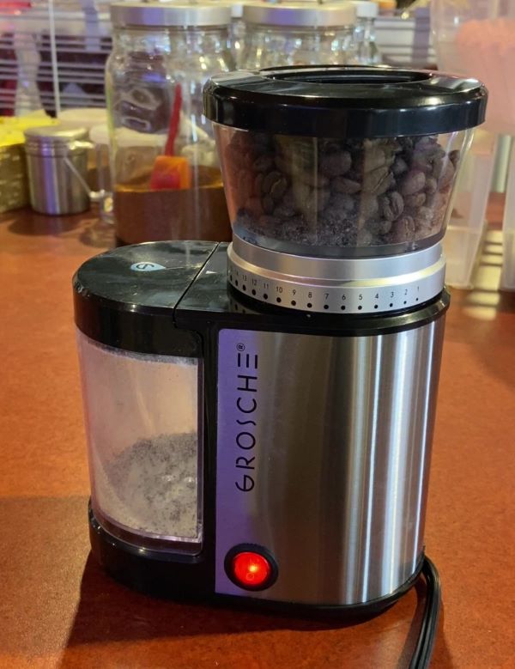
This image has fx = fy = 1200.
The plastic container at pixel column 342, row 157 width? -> 102 mm
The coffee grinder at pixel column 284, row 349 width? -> 167 mm
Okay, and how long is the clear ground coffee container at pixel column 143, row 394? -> 140 mm
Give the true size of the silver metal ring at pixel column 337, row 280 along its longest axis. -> 91 mm
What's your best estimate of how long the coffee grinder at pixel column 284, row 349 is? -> 242 mm
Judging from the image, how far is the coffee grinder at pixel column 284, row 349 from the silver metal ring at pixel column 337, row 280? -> 38 mm
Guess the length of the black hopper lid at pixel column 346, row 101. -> 114 mm
